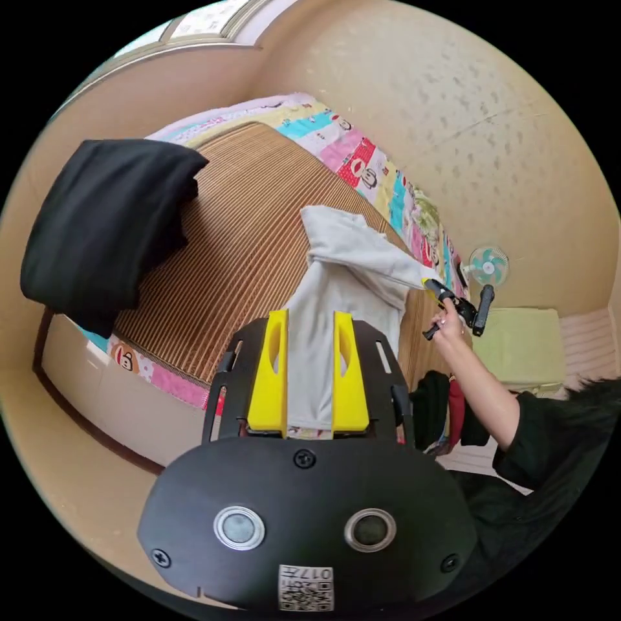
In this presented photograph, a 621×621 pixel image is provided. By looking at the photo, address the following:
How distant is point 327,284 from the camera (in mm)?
466

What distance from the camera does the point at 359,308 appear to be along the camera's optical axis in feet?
1.683

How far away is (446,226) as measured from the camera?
1.181m

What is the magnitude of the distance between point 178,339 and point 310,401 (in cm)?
30.8

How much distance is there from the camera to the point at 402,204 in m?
0.881

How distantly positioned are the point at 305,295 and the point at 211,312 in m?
0.208

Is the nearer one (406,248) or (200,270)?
(200,270)

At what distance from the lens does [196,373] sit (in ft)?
0.970

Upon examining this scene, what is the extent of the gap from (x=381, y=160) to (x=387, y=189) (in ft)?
1.025

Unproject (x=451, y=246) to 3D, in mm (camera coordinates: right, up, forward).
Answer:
(1192, 611, 1253)

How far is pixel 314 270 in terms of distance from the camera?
1.444ft

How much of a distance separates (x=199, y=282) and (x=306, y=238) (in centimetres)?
30.0

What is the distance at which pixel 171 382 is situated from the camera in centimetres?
27.1

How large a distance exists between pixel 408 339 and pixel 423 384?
0.695 feet

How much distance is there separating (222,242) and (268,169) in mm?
310

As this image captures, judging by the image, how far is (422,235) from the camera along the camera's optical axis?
0.944m

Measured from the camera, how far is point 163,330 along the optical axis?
0.274m

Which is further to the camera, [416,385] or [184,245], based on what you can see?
[416,385]

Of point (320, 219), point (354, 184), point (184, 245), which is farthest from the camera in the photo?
point (354, 184)

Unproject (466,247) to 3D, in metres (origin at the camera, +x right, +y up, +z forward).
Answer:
(1.379, 0.630, 1.233)

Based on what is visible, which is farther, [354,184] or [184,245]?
[354,184]

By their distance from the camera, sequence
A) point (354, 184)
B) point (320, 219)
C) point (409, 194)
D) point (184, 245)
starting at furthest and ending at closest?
point (409, 194), point (354, 184), point (320, 219), point (184, 245)

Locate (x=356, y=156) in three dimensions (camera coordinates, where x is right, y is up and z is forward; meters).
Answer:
(0.220, 0.840, 0.722)
